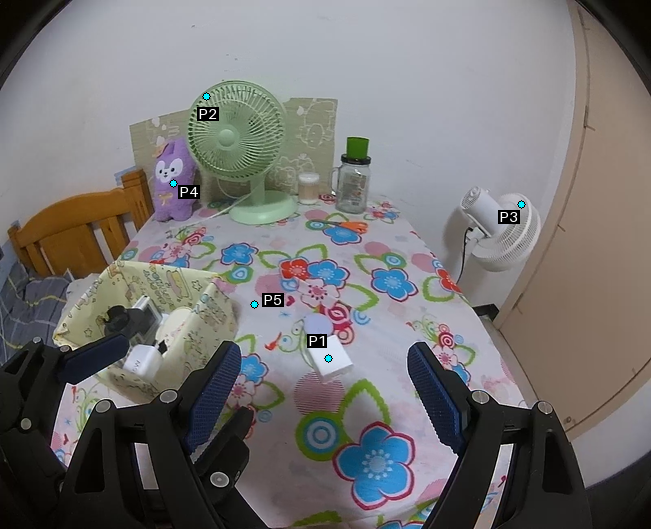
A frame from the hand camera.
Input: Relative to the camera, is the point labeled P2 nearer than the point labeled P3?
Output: yep
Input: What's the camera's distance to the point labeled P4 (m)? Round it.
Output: 0.51
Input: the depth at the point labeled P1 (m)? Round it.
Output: 0.27
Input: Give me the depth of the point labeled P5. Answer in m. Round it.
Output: 0.36
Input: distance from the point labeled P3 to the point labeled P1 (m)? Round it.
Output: 0.75
